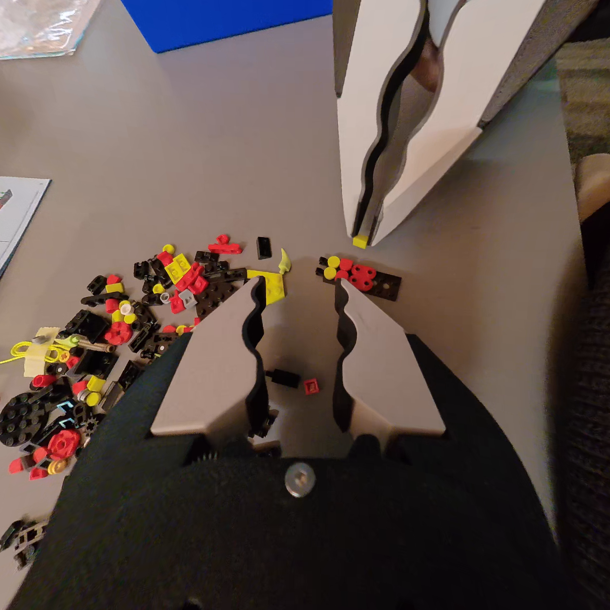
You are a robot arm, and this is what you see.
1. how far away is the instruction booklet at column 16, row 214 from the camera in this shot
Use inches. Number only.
8.6
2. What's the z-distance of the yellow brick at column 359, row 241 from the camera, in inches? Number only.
6.0
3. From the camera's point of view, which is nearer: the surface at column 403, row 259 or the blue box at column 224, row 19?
surface at column 403, row 259
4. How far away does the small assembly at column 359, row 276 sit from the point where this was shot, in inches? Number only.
6.4
